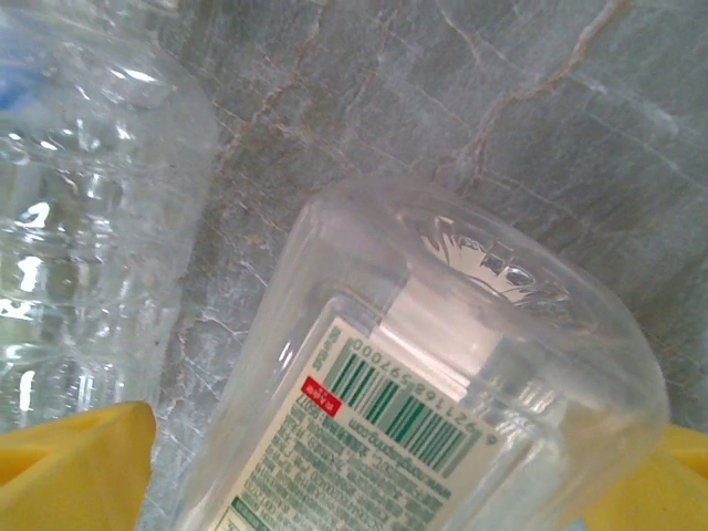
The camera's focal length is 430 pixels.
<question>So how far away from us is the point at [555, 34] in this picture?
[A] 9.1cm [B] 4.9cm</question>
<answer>[A]</answer>
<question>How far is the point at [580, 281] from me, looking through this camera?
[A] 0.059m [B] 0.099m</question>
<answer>[B]</answer>
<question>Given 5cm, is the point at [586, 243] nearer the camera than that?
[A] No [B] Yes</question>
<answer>[A]</answer>
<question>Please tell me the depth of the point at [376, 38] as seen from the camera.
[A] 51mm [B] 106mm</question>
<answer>[B]</answer>
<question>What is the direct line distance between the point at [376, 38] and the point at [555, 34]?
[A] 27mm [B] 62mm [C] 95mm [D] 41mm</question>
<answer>[D]</answer>
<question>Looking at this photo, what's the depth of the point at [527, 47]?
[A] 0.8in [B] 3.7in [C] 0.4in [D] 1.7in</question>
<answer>[B]</answer>
